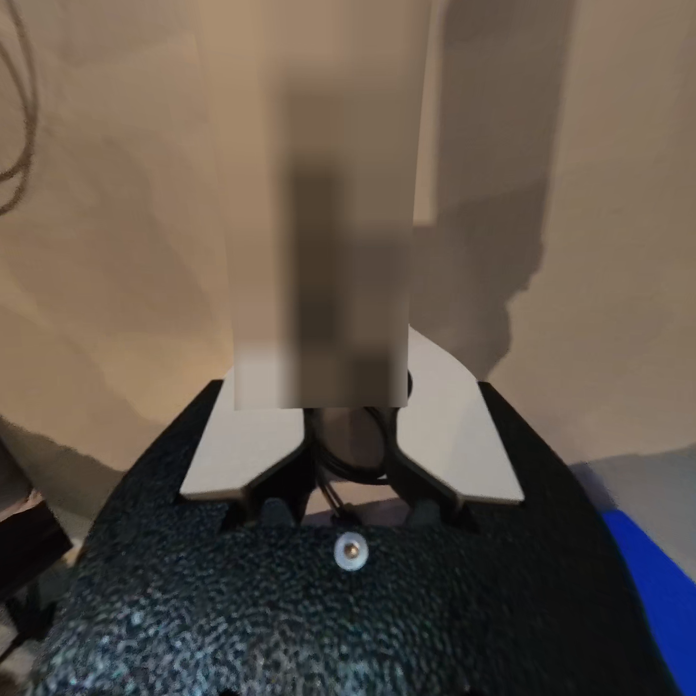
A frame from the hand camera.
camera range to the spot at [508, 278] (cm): 14.9
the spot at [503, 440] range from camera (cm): 7.4
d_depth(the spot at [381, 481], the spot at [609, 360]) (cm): 4.3
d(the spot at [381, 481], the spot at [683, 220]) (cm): 20.5
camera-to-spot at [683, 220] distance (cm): 13.0
